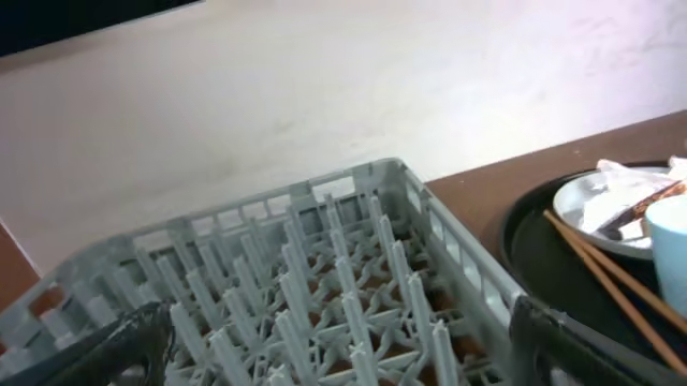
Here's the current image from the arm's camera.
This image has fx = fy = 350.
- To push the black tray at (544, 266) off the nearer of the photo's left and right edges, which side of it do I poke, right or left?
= left
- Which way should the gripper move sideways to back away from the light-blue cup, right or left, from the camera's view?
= left
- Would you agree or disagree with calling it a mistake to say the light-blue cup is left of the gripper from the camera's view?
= agree
